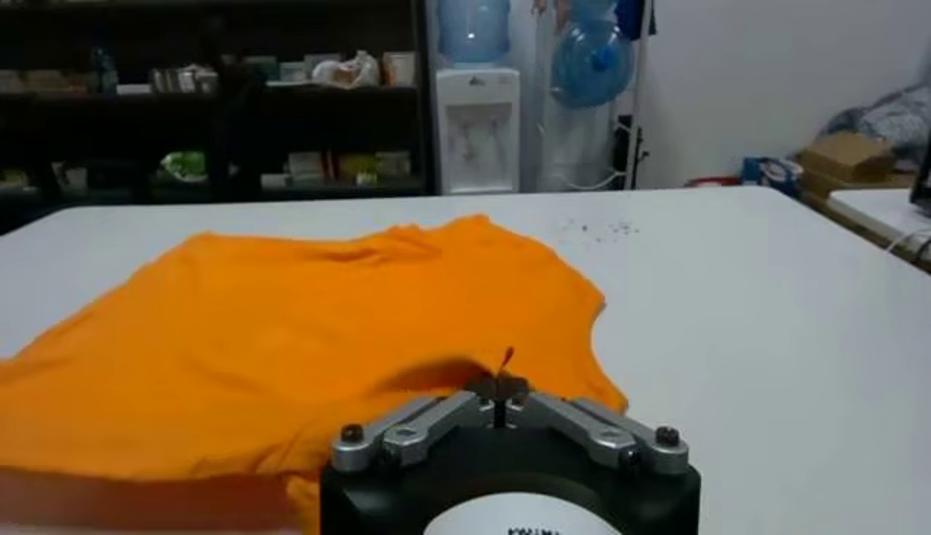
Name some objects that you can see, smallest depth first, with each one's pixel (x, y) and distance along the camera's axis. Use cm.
black bookshelf: [246, 130], 135.7 cm
blue water bottle: [592, 64], 156.2 cm
white plastic bag: [362, 70], 167.2 cm
white water dispenser: [479, 111], 172.1 cm
cardboard box: [841, 156], 189.3 cm
cardboard box: [818, 185], 193.1 cm

